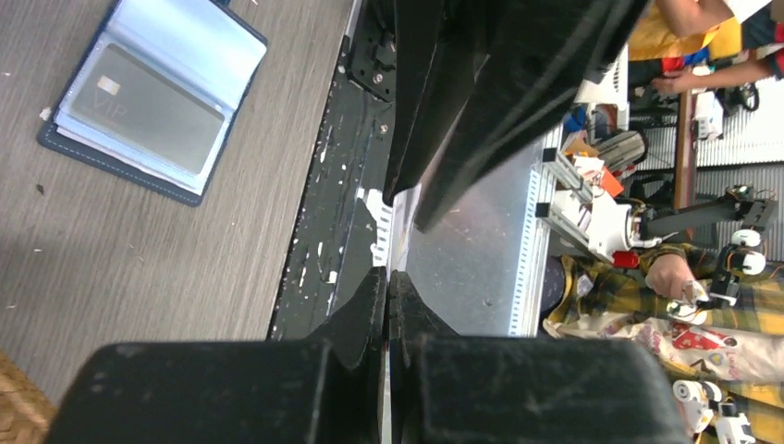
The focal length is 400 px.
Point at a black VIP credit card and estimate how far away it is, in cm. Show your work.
Position in the image: (131, 104)
Opposite edges: (131, 145), (170, 81)
Size in pixels = sqrt((170 - 131)**2 + (145 - 81)**2) = 75 px
Real size ~ 5.5 cm
Distance from the camera = focal length * real size / size in pixels = 400 * 5.5 / 75 = 29.3 cm
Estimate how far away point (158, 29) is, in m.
0.278
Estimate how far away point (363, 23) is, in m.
0.429
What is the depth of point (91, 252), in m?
0.262
